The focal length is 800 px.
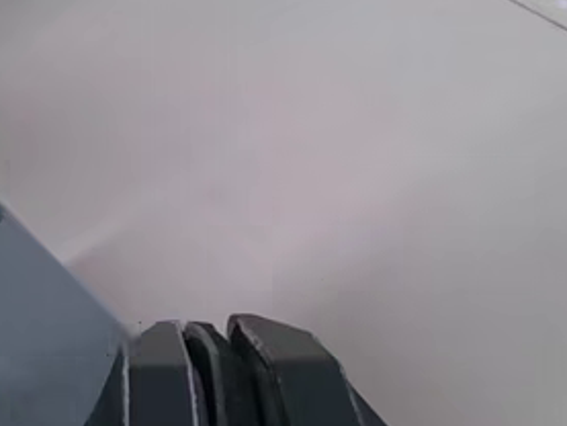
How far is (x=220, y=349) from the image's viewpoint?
79 millimetres

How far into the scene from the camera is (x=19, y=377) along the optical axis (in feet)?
0.375

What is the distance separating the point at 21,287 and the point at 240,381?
65mm

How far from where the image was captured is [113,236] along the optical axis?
0.631 feet

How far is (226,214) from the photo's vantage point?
0.655 ft

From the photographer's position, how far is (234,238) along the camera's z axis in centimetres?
19.4

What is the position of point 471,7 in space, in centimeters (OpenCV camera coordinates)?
(5.4, -6.0, 26.1)

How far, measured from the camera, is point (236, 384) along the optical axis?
7.4cm

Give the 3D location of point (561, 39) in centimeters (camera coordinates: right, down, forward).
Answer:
(7.6, -4.8, 25.1)

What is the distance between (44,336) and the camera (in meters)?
0.120

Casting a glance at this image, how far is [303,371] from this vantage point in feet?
0.243

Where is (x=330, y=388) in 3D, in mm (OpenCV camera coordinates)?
(4, 16, 73)

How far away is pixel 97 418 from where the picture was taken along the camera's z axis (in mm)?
71
